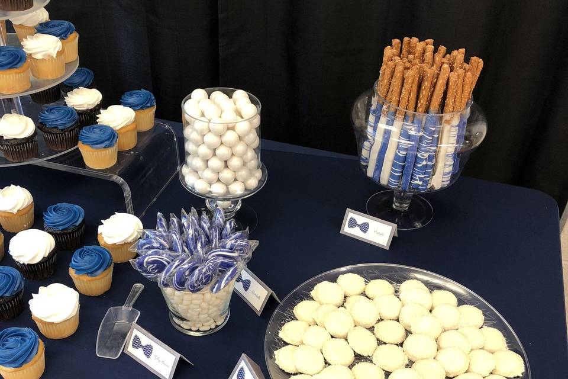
Tell me how far into the scene the chocolate cupcake @ (x=34, y=253) sits, measured from the camera. (Unit: metres) Tell me briefly.

Maybe 1.30 meters.

How much jaw opening does the blue frosted cupcake @ (x=92, y=270) require, in metres? Tell me briefly.

About 0.07 meters across.

How wide do my fingers need to spread to hold the chocolate cupcake @ (x=34, y=253), in metres? Tell me briefly.

roughly 0.06 meters

How far should the jaws open to grab the white frosted cupcake @ (x=55, y=310), in metres? Tell me briefly.

About 0.07 meters.

